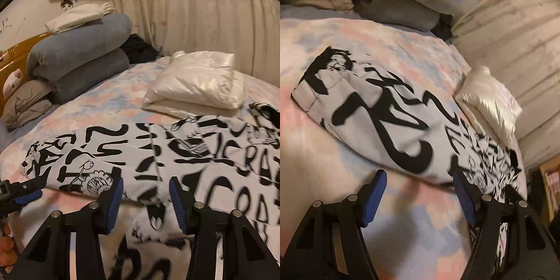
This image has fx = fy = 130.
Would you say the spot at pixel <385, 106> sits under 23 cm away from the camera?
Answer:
yes
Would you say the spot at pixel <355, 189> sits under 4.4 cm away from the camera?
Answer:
no
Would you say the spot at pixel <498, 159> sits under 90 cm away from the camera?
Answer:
yes
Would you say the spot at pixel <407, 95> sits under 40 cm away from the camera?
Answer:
yes
